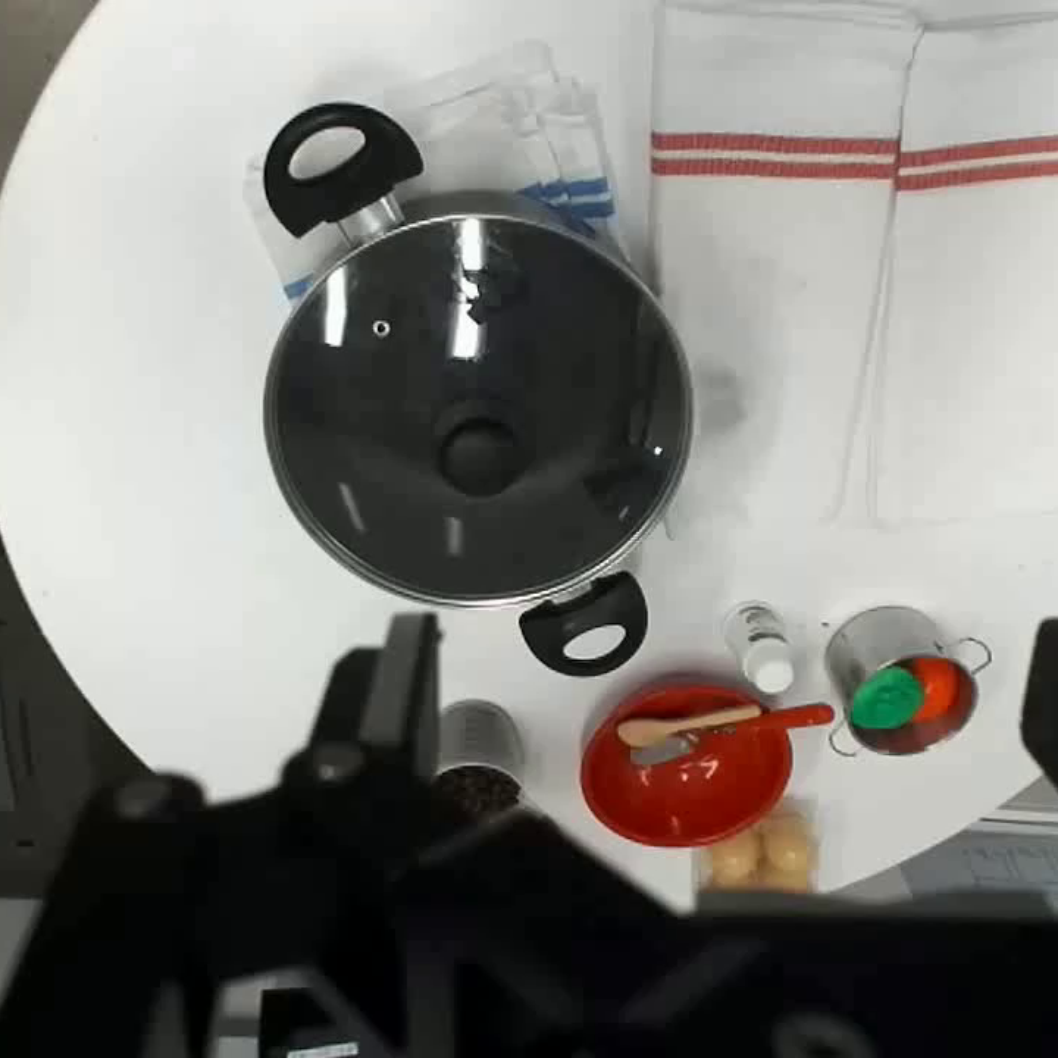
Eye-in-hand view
Q1. Range to the lid at pixel [475, 401]?
A1. 0.598 metres

Q2. width of the lid at pixel [475, 401]?
A2. 0.242 metres

